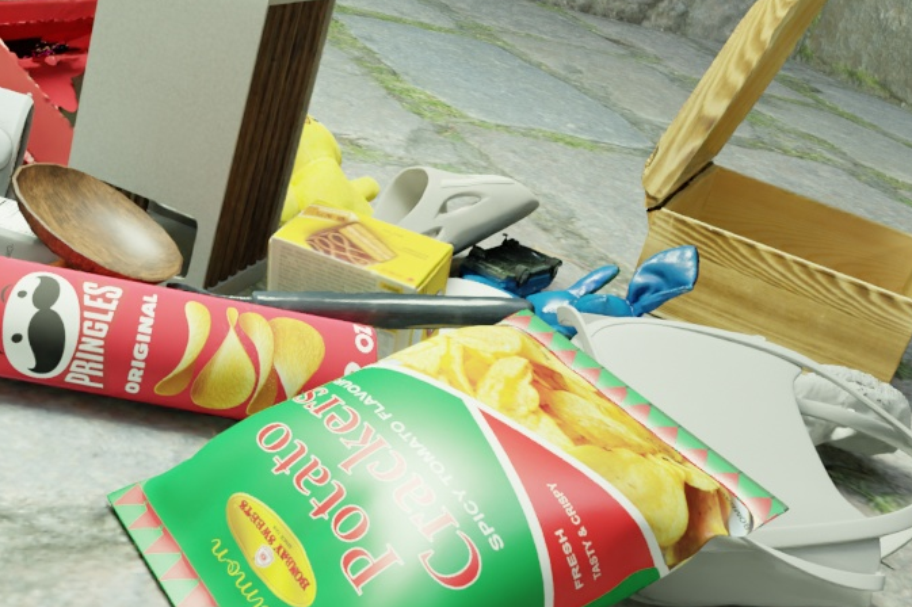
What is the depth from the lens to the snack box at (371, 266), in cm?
81.8
